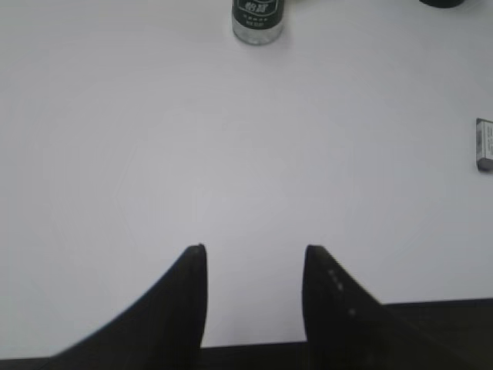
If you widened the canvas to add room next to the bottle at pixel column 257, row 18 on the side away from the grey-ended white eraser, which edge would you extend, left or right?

left

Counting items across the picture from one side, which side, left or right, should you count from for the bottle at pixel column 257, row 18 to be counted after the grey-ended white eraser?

right

